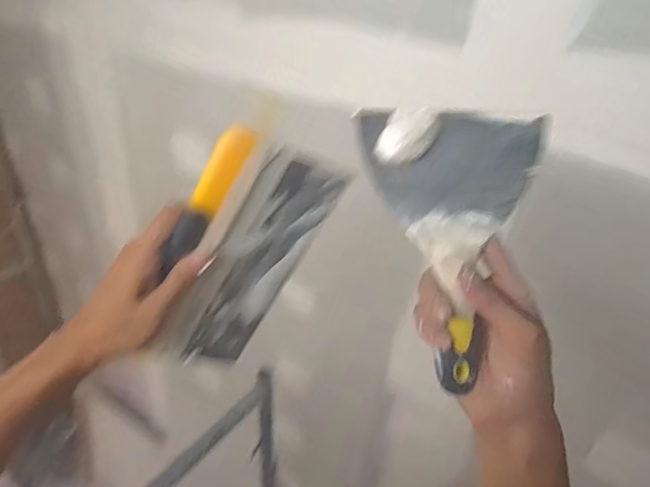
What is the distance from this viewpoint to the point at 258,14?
38.10 inches

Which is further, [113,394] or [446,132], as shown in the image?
[113,394]

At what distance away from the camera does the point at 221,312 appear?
0.46 meters

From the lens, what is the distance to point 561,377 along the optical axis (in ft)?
3.02

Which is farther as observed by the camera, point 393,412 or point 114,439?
point 114,439

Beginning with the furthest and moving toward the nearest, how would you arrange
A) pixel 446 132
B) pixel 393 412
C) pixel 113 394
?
pixel 113 394 > pixel 393 412 > pixel 446 132

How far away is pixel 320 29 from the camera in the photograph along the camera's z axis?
923 millimetres

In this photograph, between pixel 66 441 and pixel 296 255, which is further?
pixel 66 441

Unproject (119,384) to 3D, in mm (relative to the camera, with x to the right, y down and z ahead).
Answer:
(-906, 619, 2059)

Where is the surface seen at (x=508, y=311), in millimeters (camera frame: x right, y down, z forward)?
(130, 48, 331)

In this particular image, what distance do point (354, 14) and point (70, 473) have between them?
234.4cm

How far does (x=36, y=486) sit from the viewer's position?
2108mm

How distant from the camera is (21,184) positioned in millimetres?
1991

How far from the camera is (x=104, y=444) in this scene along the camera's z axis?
219.3 cm

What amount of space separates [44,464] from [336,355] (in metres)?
1.60

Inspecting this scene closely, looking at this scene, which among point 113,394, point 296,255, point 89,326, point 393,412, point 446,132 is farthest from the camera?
point 113,394

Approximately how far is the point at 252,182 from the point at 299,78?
0.67 m

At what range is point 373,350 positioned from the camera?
158.2 cm

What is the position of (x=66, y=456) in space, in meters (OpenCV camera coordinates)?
(-1.221, 1.005, 2.207)

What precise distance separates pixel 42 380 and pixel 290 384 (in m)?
1.34

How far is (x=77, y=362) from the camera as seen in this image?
38.0 cm

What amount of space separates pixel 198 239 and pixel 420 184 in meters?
0.19

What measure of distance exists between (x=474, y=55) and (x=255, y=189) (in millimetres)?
524
